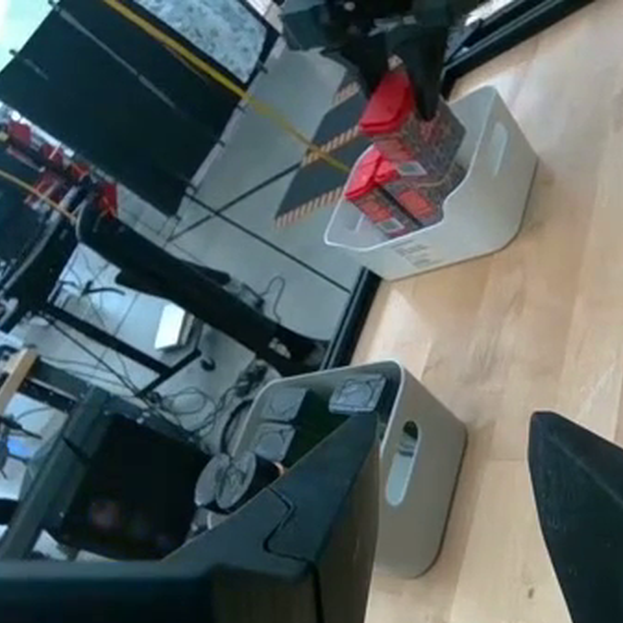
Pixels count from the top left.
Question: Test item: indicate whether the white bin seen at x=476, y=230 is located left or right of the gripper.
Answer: right

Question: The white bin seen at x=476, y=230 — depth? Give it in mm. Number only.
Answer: 524

